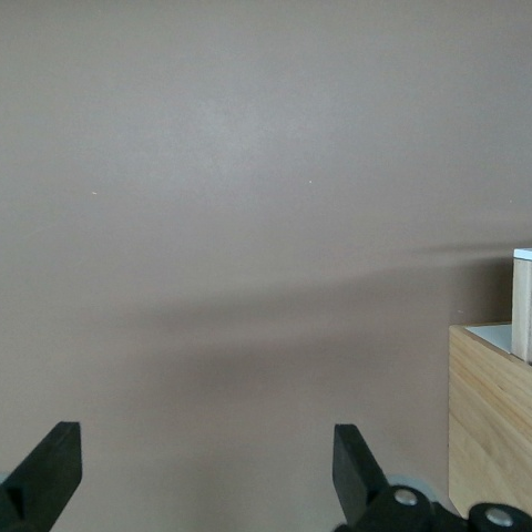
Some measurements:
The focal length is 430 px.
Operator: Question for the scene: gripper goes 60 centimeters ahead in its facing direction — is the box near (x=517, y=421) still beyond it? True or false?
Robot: false
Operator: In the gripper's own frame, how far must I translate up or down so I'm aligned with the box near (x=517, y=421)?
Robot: down 11.5 centimeters
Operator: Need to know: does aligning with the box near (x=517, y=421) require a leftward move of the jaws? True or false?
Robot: false
